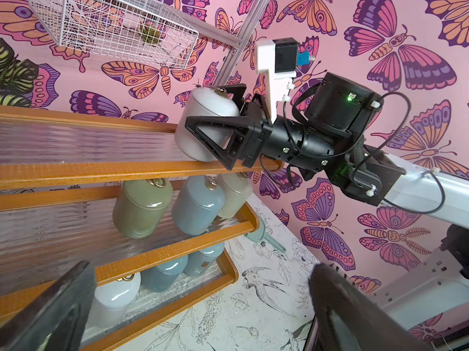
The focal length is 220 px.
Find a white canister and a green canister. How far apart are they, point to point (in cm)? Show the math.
White canister: at (209, 102), depth ≈ 28.3 cm
Green canister: at (145, 198), depth ≈ 30.6 cm
Offset in the image plane ≈ 14.8 cm
Depth offset = 30.6 − 28.3 = 2.3 cm
Straight-line distance = √(offset in the image plane² + depth offset²) = √(14.8² + 2.3²) = 15.0 cm
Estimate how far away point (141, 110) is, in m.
0.77
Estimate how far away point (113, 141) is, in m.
0.28
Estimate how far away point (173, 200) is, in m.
0.44
